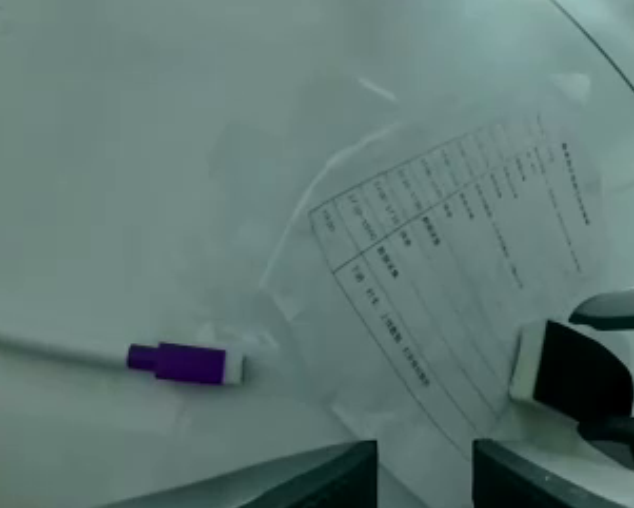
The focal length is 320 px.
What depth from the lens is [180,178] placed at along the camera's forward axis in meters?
0.142

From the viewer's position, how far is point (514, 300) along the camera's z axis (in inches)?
6.74

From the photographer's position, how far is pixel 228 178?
0.147m

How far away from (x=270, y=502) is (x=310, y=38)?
8.86 inches

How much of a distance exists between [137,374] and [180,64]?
5.67 inches

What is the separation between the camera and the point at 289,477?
0.259 ft

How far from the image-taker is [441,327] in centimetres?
15.3

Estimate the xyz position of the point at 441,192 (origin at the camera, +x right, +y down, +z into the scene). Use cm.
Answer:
(7.1, -3.8, 17.7)

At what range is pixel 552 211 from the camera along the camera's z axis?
204 mm

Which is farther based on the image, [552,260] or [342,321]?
[552,260]

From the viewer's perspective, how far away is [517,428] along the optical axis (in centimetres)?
14.6

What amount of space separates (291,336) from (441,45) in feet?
0.816

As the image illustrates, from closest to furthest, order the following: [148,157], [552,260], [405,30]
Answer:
[148,157] → [552,260] → [405,30]

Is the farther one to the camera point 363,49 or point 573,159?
point 573,159

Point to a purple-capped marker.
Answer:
(102, 353)

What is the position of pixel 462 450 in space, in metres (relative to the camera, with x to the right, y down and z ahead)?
(0.070, 0.103, 0.135)

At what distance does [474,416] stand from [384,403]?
0.057 metres

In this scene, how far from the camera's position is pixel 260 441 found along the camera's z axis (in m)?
0.118
